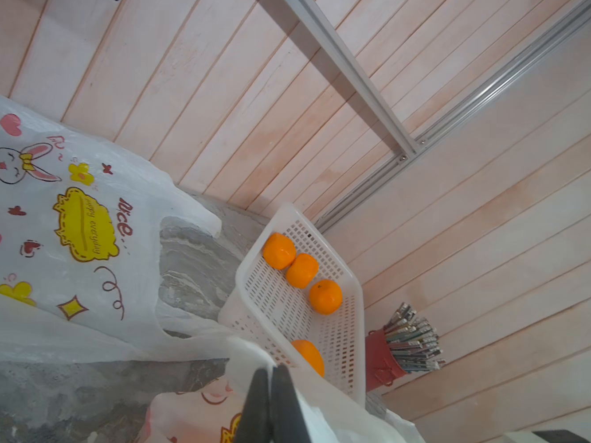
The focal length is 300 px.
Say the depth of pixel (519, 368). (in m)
~0.629 meters
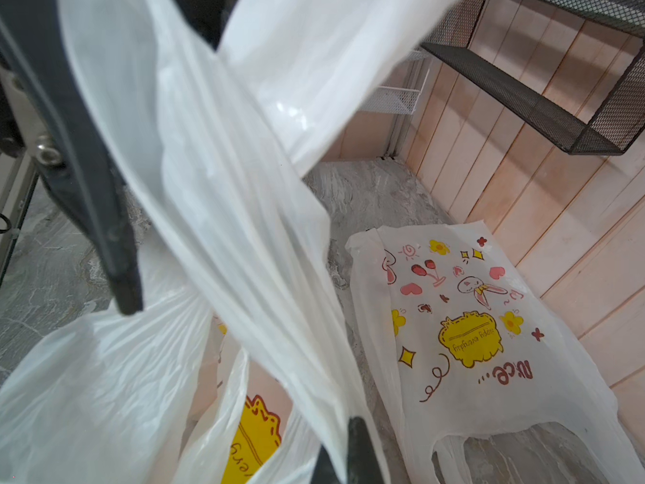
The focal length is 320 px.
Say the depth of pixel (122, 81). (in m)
~0.065 meters
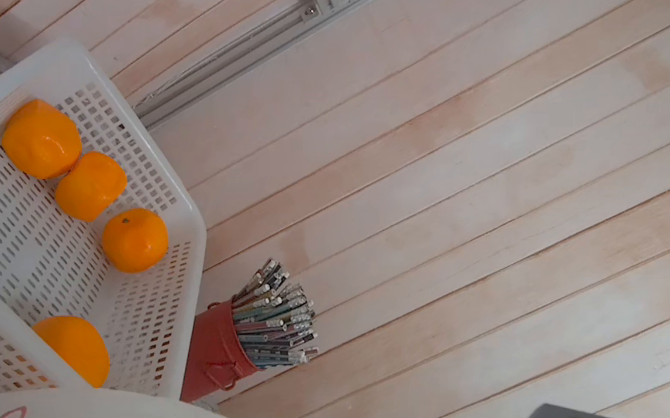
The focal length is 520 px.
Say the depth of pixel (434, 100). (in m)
~0.758 meters
